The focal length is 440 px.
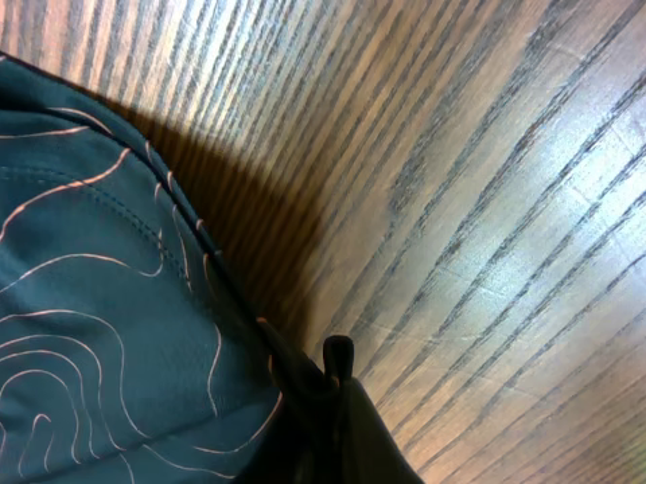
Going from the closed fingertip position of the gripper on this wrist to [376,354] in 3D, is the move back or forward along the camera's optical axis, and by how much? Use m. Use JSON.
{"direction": "forward", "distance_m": 0.039}

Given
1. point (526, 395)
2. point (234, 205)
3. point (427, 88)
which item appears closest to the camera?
point (427, 88)

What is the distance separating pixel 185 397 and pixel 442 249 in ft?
0.283

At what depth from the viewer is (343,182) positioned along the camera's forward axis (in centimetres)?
10.8

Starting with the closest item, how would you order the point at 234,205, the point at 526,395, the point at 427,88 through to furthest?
the point at 427,88 → the point at 234,205 → the point at 526,395

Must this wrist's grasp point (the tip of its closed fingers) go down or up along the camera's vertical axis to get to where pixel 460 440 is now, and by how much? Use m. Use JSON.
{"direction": "down", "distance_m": 0.034}

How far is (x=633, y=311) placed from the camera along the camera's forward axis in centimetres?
11.5

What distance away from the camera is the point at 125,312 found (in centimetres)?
11.9

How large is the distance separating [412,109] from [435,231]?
0.032m

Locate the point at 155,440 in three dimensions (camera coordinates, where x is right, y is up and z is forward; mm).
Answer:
(-55, -66, 144)

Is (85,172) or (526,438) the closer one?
(85,172)

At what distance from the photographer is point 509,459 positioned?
15.1 centimetres

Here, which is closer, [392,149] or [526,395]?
[392,149]

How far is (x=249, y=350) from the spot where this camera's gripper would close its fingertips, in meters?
0.034

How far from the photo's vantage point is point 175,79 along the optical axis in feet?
0.331

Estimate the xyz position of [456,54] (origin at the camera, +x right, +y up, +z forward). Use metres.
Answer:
(0.028, 0.039, 0.091)

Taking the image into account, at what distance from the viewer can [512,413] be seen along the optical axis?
14.0 centimetres

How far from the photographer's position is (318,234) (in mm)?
116

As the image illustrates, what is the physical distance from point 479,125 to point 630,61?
0.031m

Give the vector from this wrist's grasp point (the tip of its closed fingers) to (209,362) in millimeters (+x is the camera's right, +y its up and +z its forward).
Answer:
(-33, 1, 28)

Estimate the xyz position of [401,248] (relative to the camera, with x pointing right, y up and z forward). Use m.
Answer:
(0.021, -0.002, 0.115)

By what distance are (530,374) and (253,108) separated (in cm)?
11.0

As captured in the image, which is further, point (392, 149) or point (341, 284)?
point (341, 284)

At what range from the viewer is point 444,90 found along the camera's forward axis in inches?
3.72

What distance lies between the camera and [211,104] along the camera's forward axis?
4.05 inches

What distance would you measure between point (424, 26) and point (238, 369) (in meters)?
0.098

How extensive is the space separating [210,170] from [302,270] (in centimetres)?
3.7
